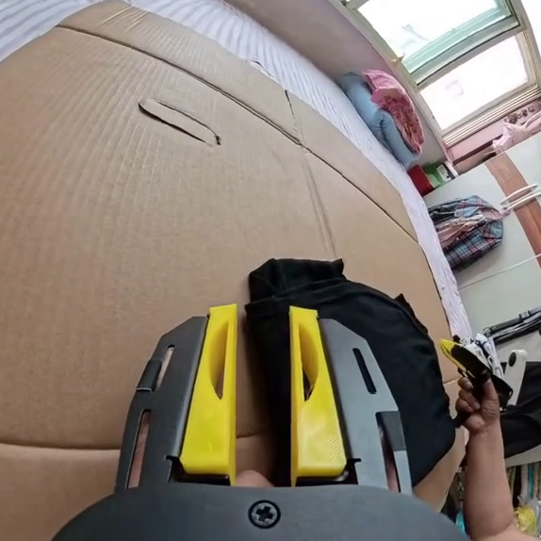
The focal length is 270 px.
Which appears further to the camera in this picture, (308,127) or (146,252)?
(308,127)

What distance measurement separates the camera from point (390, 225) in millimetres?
1100

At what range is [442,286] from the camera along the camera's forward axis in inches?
66.62

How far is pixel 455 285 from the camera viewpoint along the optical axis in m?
2.143

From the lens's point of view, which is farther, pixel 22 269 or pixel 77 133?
pixel 77 133

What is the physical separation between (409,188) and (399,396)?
90.91 inches

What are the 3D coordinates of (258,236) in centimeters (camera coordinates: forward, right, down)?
(44.8, -1.9, -5.8)

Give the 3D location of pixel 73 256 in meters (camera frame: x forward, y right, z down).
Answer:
(0.227, -0.202, -0.021)

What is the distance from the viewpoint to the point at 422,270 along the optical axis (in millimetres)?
1228

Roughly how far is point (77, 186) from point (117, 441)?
0.286 meters

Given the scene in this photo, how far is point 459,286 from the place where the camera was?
3.028 m

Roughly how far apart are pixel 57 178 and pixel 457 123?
17.145 ft

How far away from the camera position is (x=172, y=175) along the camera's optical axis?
1.221 ft

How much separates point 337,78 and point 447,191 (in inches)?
89.37

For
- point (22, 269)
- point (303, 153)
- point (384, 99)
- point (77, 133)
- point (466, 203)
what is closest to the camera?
point (22, 269)

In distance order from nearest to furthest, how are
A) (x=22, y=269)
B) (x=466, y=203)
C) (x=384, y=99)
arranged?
(x=22, y=269) < (x=384, y=99) < (x=466, y=203)

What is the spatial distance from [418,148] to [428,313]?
236.5 cm

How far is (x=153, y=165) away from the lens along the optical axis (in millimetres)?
353

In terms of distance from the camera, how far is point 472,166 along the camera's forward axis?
135.62 inches

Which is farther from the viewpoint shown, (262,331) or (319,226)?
(319,226)

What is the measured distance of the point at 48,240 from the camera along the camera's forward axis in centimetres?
21.4

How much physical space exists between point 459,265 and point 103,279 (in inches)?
150.25

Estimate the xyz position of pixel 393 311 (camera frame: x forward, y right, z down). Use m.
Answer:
(0.675, 0.337, 0.103)
